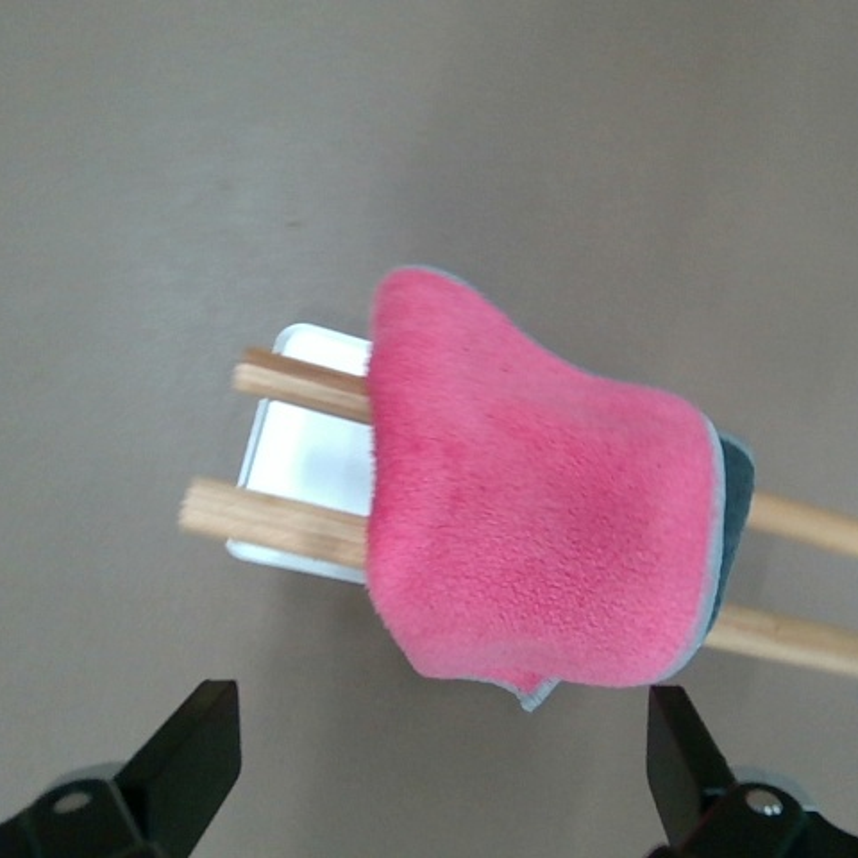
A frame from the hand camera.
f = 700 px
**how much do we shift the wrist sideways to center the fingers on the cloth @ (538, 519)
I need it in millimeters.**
24 to the right

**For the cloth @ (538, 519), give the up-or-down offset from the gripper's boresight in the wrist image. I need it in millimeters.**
36 up

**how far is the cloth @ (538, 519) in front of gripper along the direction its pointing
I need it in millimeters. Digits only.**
37

